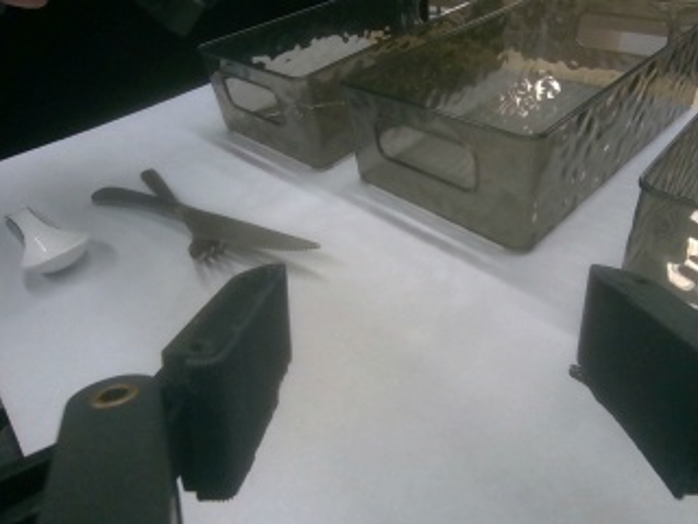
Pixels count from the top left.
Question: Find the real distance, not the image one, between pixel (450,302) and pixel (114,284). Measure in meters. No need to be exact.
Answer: Between pixel (450,302) and pixel (114,284), the distance is 0.21 m.

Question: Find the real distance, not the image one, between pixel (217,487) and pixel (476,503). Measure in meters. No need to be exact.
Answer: Between pixel (217,487) and pixel (476,503), the distance is 0.14 m.

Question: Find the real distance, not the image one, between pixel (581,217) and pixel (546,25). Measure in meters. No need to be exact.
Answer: Between pixel (581,217) and pixel (546,25), the distance is 0.25 m.

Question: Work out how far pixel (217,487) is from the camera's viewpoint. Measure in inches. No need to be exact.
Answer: The distance from the camera to pixel (217,487) is 3 in.

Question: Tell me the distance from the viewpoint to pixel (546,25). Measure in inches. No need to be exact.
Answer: Pixel (546,25) appears at a camera distance of 17 in.

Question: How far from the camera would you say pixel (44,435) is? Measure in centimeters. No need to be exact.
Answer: The z-distance from the camera to pixel (44,435) is 24 cm.

